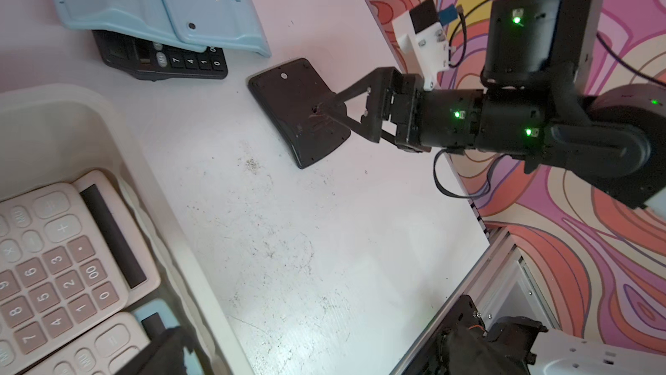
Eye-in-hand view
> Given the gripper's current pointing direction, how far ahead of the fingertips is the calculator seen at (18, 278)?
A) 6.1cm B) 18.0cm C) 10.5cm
C
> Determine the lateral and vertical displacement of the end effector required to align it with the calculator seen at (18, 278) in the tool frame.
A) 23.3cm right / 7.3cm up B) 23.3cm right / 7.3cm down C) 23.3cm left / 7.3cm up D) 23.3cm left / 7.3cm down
D
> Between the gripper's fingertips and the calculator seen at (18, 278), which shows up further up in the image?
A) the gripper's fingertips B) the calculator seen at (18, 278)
B
